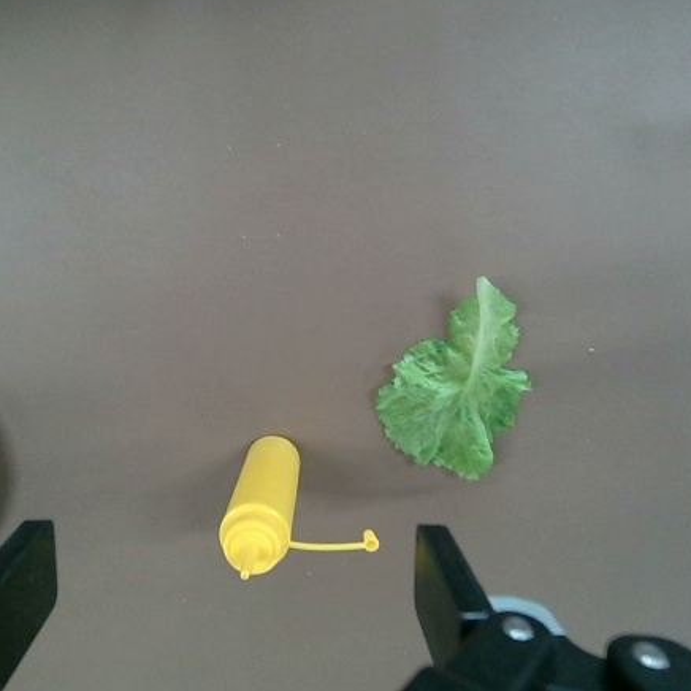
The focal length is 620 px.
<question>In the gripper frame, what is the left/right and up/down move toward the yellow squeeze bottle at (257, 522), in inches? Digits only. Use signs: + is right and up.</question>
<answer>(-0.1, -4.0)</answer>
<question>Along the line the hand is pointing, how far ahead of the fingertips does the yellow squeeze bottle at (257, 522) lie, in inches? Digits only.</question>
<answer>8.8</answer>
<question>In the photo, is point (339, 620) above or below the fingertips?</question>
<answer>below</answer>
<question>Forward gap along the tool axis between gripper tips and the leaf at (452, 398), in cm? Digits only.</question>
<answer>33.8</answer>
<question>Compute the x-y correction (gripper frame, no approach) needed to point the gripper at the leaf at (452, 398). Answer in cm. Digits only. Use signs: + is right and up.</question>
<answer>(+15.5, -4.9)</answer>
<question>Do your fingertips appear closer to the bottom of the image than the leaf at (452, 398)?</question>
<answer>yes</answer>
